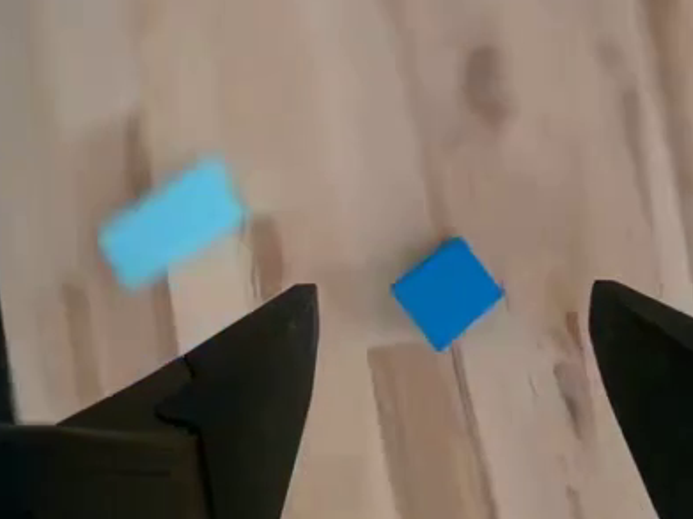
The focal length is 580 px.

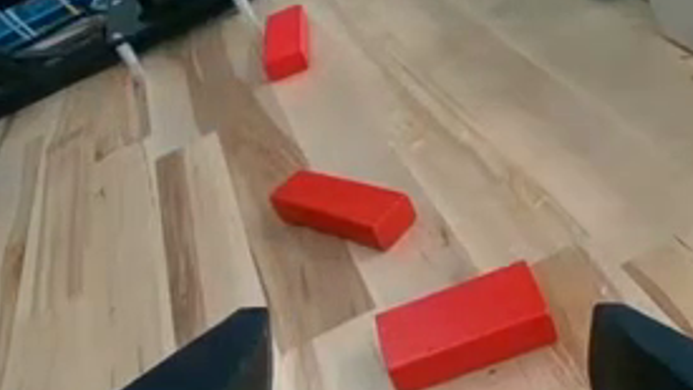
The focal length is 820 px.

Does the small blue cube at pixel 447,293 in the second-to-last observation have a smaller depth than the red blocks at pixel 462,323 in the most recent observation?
yes

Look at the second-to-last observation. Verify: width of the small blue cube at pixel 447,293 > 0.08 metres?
no

